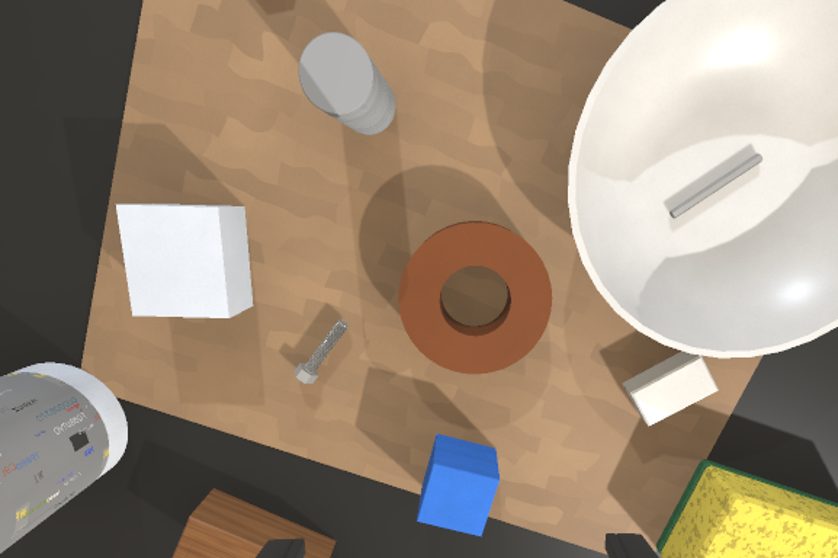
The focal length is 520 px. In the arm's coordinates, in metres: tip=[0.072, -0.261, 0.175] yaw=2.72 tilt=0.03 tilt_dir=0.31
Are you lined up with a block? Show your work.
Block: pixel (459, 486)
Going straight down, the gripper lands at: (459, 377)
Error right in the image ≈ 0.000 m
Error up in the image ≈ -0.042 m
Image right, in the arm's axes = (cos(yaw), sin(yaw)) = (cos(2.72), sin(2.72)) = (-0.912, 0.409)
Image up, in the arm's axes = (-sin(yaw), cos(yaw)) = (-0.409, -0.912)
Move = error right · image right + error up · image up = 0.000 · (-0.912, 0.409) + (-0.042) · (-0.409, -0.912) = (0.017, 0.038) m
Goal = tip + move = (0.072, -0.261) + (0.017, 0.038) = (0.089, -0.223) m
Distance to move = √(0.017² + 0.038²) = 0.042 m
Lined up (within 0.02 m)? 0.042 ≥ 0.02, so no
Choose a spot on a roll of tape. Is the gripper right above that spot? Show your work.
Roll of tape: pixel (491, 336)
Going straight down, the gripper lands at: (459, 377)
Error right in the image ≈ 0.015 m
Error up in the image ≈ 0.026 m
Image right, in the arm's axes = (cos(yaw), sin(yaw)) = (cos(2.72), sin(2.72)) = (-0.912, 0.409)
Image up, in the arm's axes = (-sin(yaw), cos(yaw)) = (-0.409, -0.912)
Move = error right · image right + error up · image up = 0.015 · (-0.912, 0.409) + 0.026 · (-0.409, -0.912) = (-0.024, -0.018) m
Goal = tip + move = (0.072, -0.261) + (-0.024, -0.018) = (0.048, -0.279) m
Distance to move = √((-0.024)² + (-0.018)²) = 0.030 m
Lined up (within 0.02 m)? 0.030 ≥ 0.02, so no
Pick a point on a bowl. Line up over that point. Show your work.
Bowl: pixel (783, 212)
Going straight down, the gripper lands at: (459, 377)
Error right in the image ≈ 0.147 m
Error up in the image ≈ 0.080 m
Image right, in the arm's axes = (cos(yaw), sin(yaw)) = (cos(2.72), sin(2.72)) = (-0.912, 0.409)
Image up, in the arm's axes = (-sin(yaw), cos(yaw)) = (-0.409, -0.912)
Move = error right · image right + error up · image up = 0.147 · (-0.912, 0.409) + 0.080 · (-0.409, -0.912) = (-0.167, -0.013) m
Goal = tip + move = (0.072, -0.261) + (-0.167, -0.013) = (-0.095, -0.274) m
Distance to move = √((-0.167)² + (-0.013)²) = 0.168 m
Lined up to begin with (within 0.02 m)? 0.168 ≥ 0.02, so no
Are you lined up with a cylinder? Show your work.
Cylinder: pixel (346, 83)
Going straight down, the gripper lands at: (459, 377)
Error right in the image ≈ -0.037 m
Error up in the image ≈ 0.124 m
Image right, in the arm's axes = (cos(yaw), sin(yaw)) = (cos(2.72), sin(2.72)) = (-0.912, 0.409)
Image up, in the arm's axes = (-sin(yaw), cos(yaw)) = (-0.409, -0.912)
Move = error right · image right + error up · image up = -0.037 · (-0.912, 0.409) + 0.124 · (-0.409, -0.912) = (-0.017, -0.128) m
Goal = tip + move = (0.072, -0.261) + (-0.017, -0.128) = (0.055, -0.389) m
Distance to move = √((-0.017)² + (-0.128)²) = 0.129 m
Lined up (within 0.02 m)? 0.129 ≥ 0.02, so no
